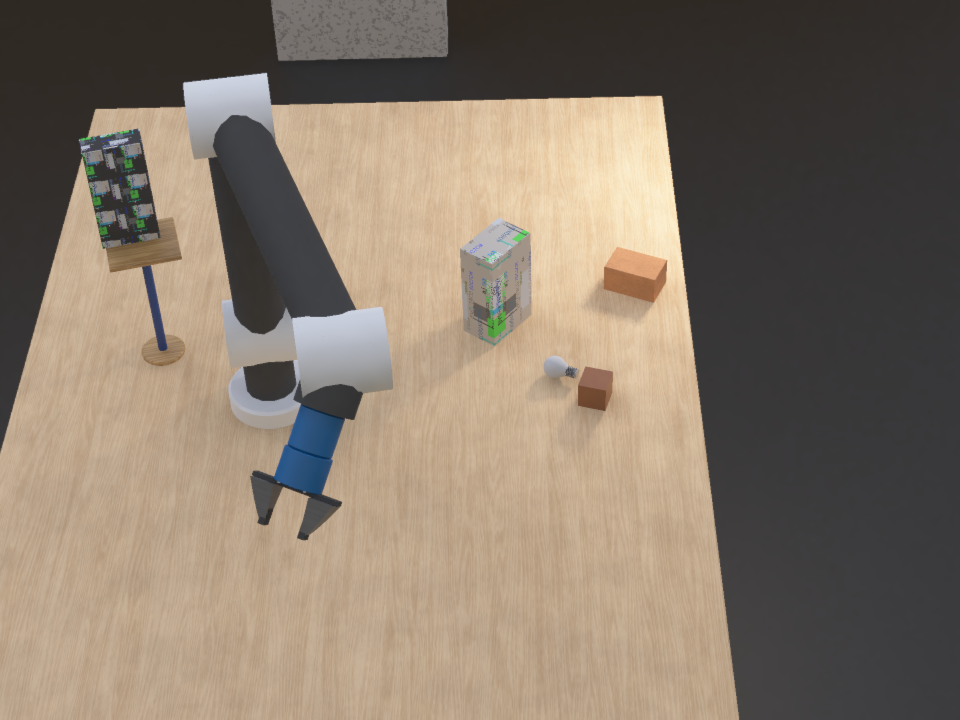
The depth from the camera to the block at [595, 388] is 2.68 metres.
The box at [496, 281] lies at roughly 2.74 metres from the camera.
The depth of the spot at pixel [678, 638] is 2.39 metres.
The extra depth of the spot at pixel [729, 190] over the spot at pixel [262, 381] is 1.51 metres.
